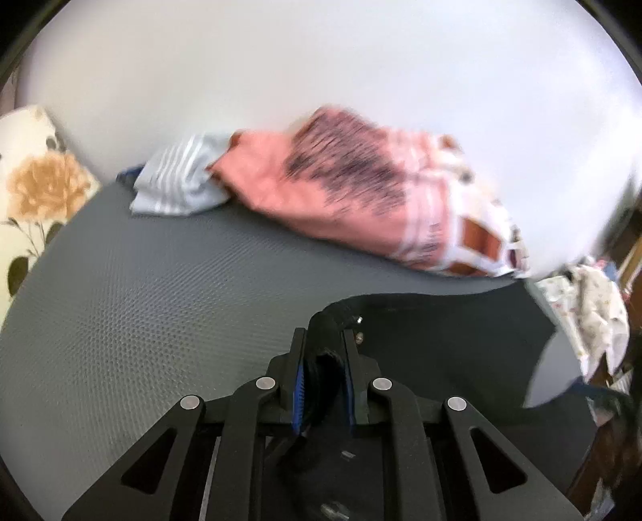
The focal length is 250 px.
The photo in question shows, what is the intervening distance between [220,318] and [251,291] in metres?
0.050

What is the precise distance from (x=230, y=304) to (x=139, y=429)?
0.156 m

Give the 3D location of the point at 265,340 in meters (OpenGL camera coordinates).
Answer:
(-0.055, -0.067, -0.225)

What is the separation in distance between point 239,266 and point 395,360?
0.202m

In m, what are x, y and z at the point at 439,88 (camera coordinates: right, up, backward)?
(0.234, 0.364, -0.348)

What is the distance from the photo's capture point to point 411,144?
391mm

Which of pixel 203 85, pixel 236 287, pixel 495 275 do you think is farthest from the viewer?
pixel 495 275

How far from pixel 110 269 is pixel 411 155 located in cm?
48.1

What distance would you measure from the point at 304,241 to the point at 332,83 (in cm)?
29.2

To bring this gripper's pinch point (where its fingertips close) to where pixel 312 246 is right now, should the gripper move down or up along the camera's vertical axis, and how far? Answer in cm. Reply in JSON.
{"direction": "up", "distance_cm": 7.0}

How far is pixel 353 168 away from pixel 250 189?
5.81 inches

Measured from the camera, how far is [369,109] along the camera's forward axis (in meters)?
0.382

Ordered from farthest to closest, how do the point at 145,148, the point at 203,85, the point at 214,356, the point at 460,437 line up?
the point at 145,148 > the point at 203,85 > the point at 214,356 > the point at 460,437

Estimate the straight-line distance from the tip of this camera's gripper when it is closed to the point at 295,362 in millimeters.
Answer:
42

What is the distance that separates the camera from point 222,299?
9.44 inches

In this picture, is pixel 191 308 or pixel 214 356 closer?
pixel 214 356

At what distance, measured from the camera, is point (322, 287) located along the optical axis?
30.1 centimetres

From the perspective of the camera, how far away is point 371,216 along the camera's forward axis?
323 millimetres

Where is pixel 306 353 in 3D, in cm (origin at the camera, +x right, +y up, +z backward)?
(-0.7, -3.8, -10.7)

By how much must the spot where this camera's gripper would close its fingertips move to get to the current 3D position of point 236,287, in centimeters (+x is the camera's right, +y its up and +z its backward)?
(-9.3, 1.6, -12.7)

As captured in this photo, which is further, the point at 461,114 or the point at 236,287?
the point at 461,114

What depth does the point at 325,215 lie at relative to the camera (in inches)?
12.39

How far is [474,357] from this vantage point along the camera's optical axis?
260 millimetres

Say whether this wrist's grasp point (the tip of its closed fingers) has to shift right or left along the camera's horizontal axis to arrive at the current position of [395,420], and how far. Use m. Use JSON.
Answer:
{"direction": "right", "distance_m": 0.022}

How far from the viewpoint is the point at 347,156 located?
325 mm

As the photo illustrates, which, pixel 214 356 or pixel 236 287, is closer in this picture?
pixel 214 356

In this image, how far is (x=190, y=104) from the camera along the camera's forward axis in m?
0.324
